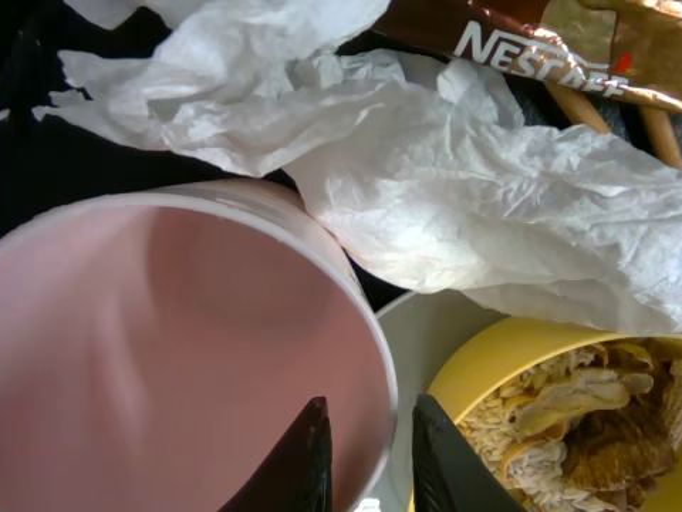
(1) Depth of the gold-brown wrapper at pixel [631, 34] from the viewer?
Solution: 11.1 cm
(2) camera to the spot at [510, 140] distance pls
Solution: 7.4 cm
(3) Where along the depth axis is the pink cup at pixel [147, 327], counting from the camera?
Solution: 12.8 cm
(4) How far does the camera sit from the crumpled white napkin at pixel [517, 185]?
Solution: 7.9 cm
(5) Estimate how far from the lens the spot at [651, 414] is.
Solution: 14.6 cm
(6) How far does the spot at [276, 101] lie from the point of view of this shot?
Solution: 8.4 cm
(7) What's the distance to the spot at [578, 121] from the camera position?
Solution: 14.1 cm
